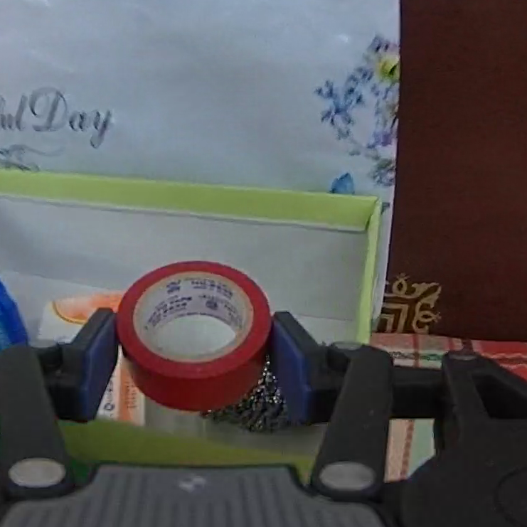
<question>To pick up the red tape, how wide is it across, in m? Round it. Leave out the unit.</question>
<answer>0.04</answer>
